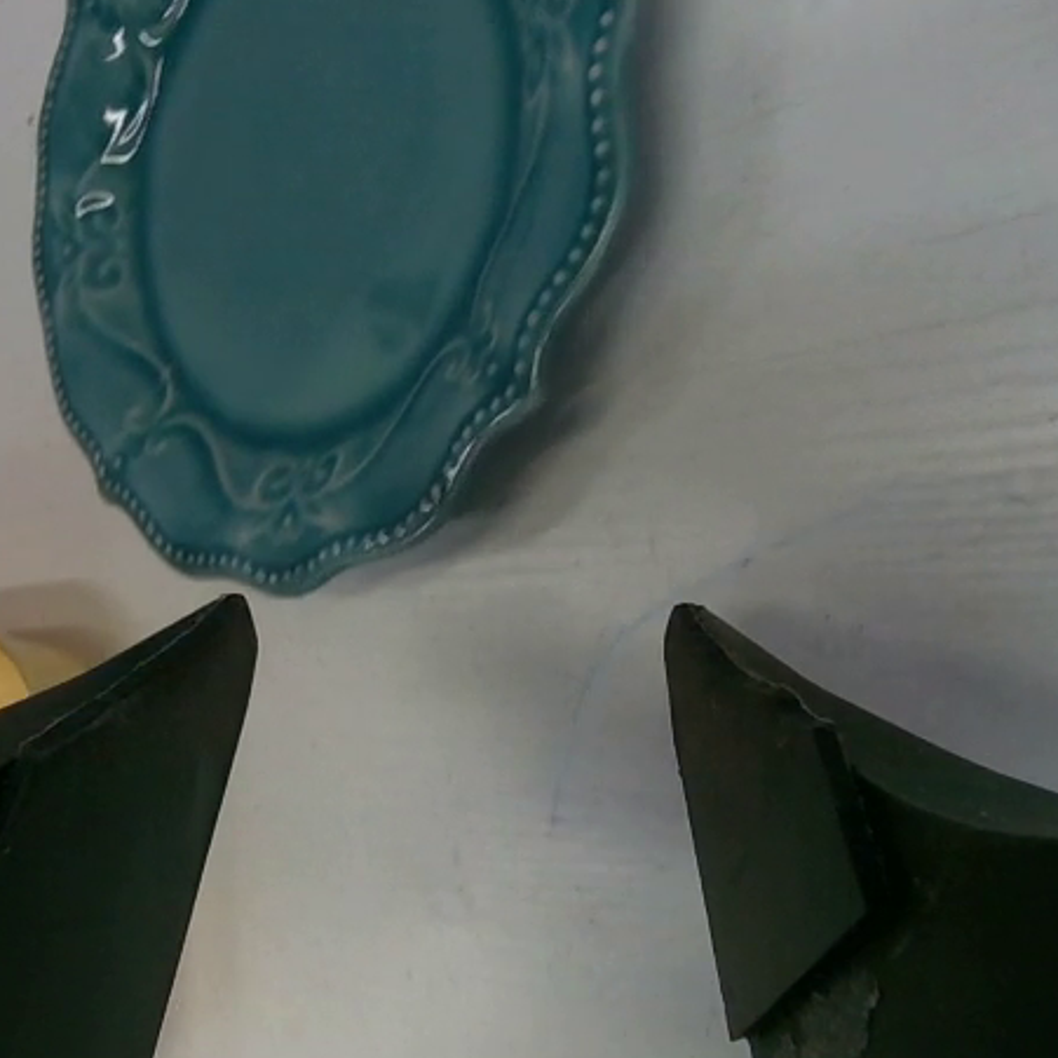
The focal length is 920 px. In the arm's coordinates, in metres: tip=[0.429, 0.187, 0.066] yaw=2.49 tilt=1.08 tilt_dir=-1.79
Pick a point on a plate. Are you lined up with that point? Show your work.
Plate: at (331, 177)
Where the gripper would land if lowered straight down: (606, 616)
Gap right in the picture ≈ -0.070 m
Gap up in the picture ≈ 0.105 m
Picture right, in the arm's axes = (cos(yaw), sin(yaw)) = (cos(2.49), sin(2.49)) = (-0.795, 0.606)
Picture up, in the arm's axes = (-sin(yaw), cos(yaw)) = (-0.606, -0.795)
Move = gap right × picture right + gap up × picture up = -0.070 × (-0.795, 0.606) + 0.105 × (-0.606, -0.795) = (-0.008, -0.126) m
New position = tip + move = (0.429, 0.187) + (-0.008, -0.126) = (0.421, 0.061) m
Distance to move = √((-0.008)² + (-0.126)²) = 0.126 m
Lined up (within 0.02 m)? 0.126 ≥ 0.02, so no
